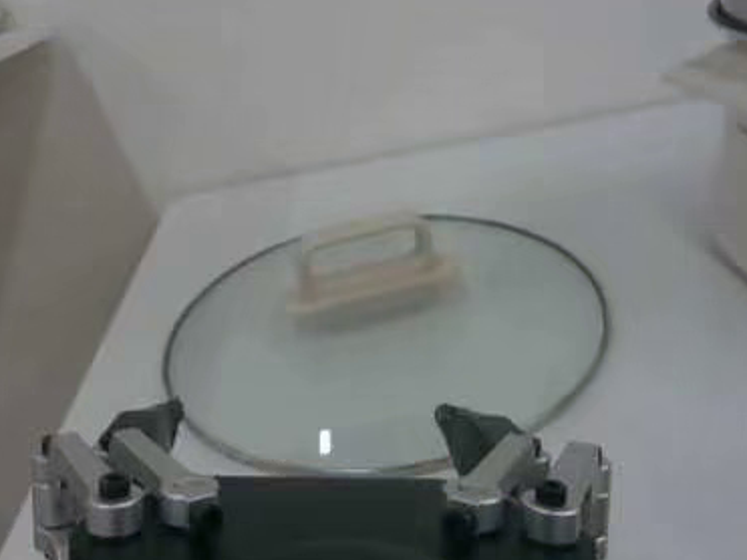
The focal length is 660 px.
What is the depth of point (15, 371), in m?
0.843
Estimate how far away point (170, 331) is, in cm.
47.2
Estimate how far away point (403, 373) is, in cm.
38.0
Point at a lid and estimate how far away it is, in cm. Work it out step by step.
Pixel: (385, 333)
Endpoints: (168, 342), (605, 342)
Size in the image = 605 - 168 = 437 px
True size ≈ 27.4 cm
Distance = focal length * true size / size in the image = 660 * 27.4 / 437 = 41.4 cm
